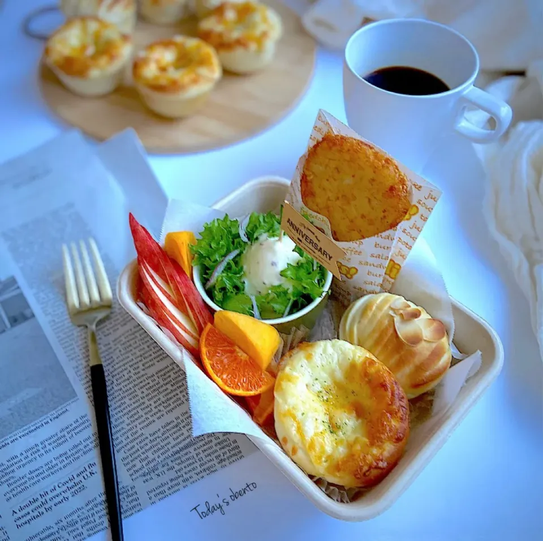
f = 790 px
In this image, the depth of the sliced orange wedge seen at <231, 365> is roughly 0.420 m.
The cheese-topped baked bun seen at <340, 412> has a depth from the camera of 0.397 m.
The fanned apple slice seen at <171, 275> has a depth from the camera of 0.451 m.
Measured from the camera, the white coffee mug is 0.466 m away.
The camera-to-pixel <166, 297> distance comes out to 0.444 m.
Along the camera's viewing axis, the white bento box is 0.388 m out.
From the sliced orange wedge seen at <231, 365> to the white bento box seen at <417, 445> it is 0.104 m.
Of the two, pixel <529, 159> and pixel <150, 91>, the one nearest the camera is pixel <529, 159>.
